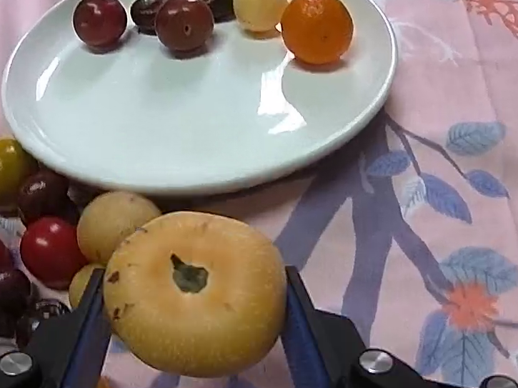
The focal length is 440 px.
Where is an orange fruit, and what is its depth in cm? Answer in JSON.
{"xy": [316, 25], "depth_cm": 24.9}
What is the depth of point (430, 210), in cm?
19.8
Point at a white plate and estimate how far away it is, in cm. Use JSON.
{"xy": [138, 118], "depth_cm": 26.2}
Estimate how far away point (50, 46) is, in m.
0.31
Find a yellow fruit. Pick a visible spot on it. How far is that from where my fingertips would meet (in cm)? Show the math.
Where the fingertips would meet: pixel (201, 289), depth ≈ 12.9 cm
Yellow fruit: pixel (197, 286), depth ≈ 9.9 cm
Ahead = object depth - fingertip depth = 9.9 - 12.9 = -3.0 cm
Right of the fingertips ≈ -0.1 cm
Down from the fingertips ≈ -0.9 cm
Straight-line distance = sqrt(ahead^2 + right^2 + down^2) = sqrt((-3.0)^2 + (-0.1)^2 + (-0.9)^2) = 3.1 cm
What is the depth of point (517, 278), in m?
0.16
